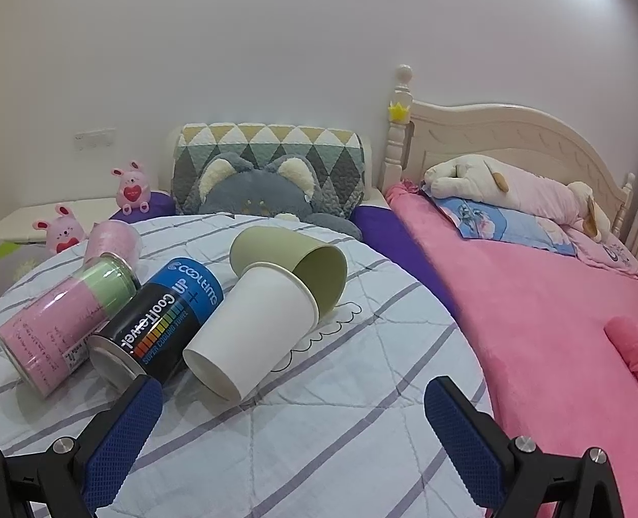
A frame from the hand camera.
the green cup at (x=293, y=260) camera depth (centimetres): 24.6
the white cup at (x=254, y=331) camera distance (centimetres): 19.8
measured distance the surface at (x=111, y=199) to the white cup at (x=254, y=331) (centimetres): 139.7
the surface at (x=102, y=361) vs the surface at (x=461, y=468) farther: surface at (x=102, y=361)
